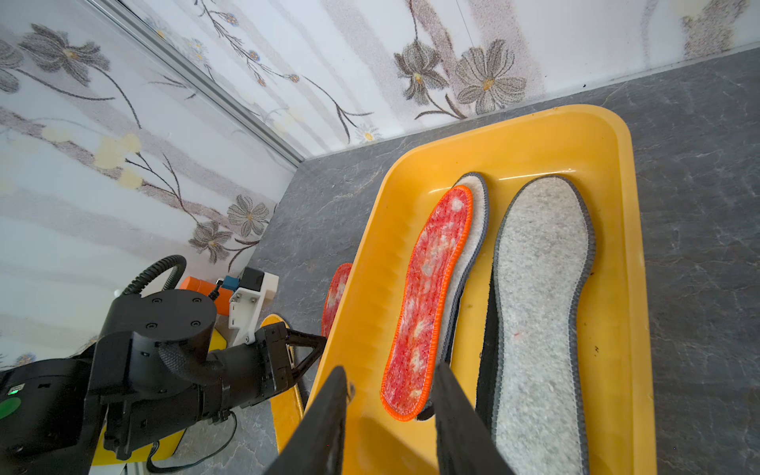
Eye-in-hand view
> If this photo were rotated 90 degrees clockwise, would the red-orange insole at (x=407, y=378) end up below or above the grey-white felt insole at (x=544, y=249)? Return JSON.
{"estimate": "above"}
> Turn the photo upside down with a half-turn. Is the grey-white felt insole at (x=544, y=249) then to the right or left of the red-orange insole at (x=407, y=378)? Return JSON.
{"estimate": "left"}
